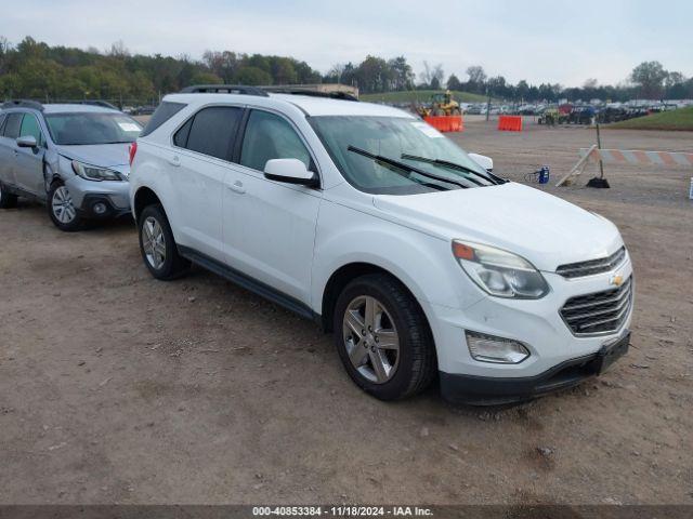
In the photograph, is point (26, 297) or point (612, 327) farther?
point (26, 297)

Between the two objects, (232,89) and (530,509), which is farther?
(232,89)

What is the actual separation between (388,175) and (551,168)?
13.6 metres

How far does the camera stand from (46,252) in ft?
22.4

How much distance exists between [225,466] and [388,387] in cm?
104

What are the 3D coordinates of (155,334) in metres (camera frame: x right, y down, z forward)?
(-1.52, 0.60, 4.49)

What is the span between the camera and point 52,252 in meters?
6.82

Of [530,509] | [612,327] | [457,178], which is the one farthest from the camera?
[457,178]

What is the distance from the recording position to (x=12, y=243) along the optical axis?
7.26 m

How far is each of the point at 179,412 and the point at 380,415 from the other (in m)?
1.21

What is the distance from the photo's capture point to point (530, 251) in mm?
3002

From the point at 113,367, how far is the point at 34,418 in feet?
2.31

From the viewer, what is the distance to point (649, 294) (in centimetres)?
546

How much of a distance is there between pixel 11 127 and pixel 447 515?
30.0 ft

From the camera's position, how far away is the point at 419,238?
10.4ft

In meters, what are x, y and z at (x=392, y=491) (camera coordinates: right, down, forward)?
(0.23, 1.14, 2.77)

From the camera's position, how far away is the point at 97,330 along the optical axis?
457 cm

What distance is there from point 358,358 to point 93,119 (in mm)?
6910

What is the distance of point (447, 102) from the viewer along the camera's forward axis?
42312 millimetres

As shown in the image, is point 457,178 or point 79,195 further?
point 79,195

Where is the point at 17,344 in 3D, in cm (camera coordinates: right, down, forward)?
(-250, 65, 431)

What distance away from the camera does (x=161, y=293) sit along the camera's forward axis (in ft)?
17.7

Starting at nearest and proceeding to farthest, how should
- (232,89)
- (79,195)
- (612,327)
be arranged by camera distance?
(612,327)
(232,89)
(79,195)
